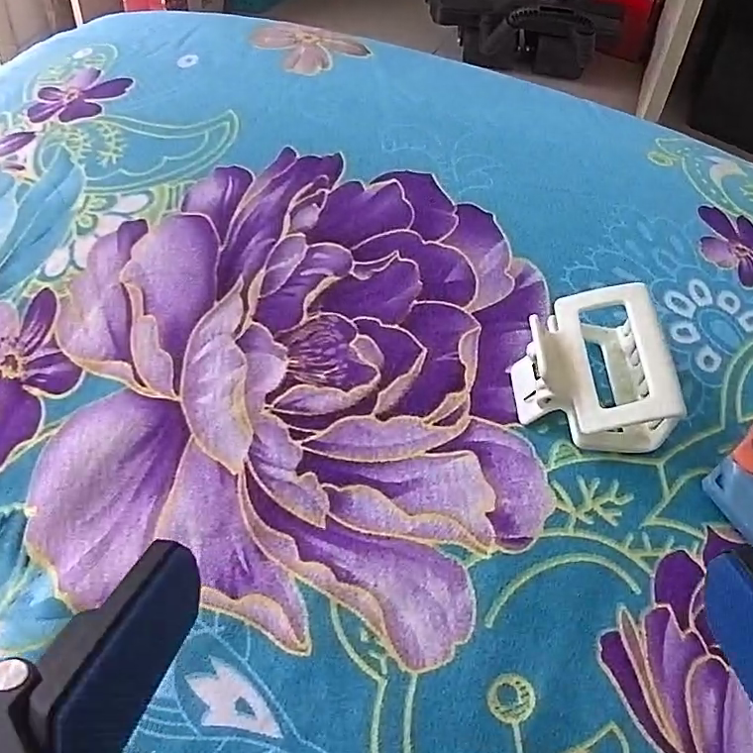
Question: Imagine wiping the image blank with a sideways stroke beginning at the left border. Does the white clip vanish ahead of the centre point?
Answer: No

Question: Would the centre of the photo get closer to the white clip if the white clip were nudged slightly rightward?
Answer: No

